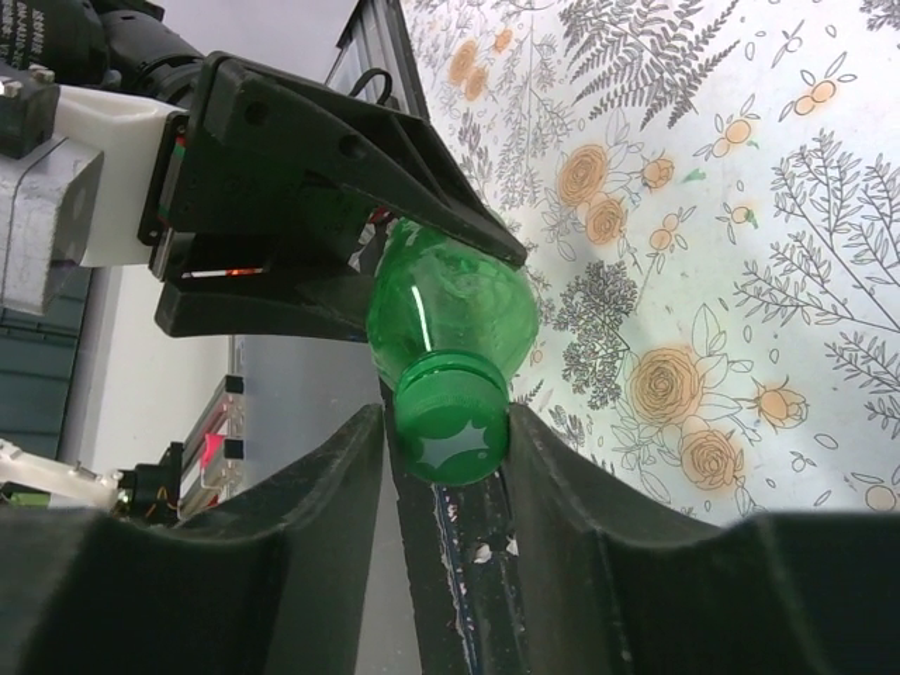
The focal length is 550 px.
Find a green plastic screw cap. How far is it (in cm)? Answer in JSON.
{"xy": [452, 401], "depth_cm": 13.6}
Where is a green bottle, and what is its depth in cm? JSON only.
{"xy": [452, 326], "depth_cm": 16.4}
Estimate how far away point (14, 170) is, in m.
0.136
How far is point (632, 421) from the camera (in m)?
0.285
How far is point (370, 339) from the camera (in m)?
0.197
